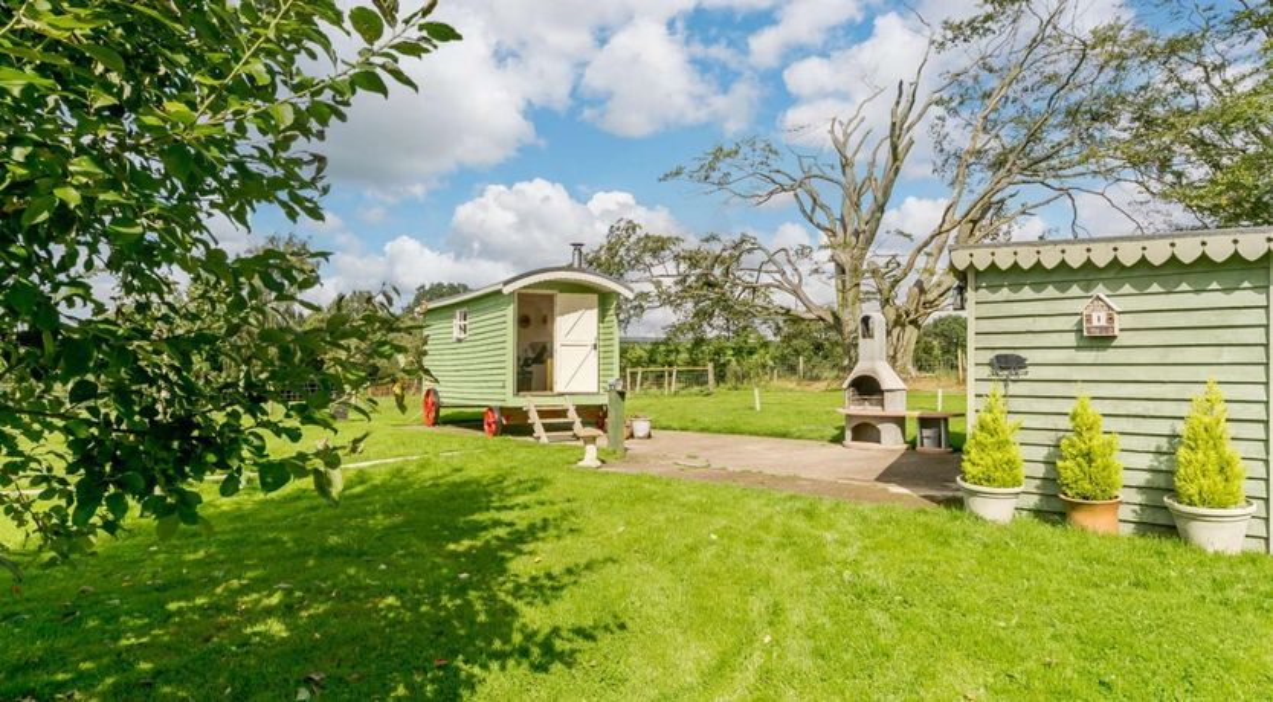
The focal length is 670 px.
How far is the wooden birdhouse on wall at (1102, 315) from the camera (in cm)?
497.3
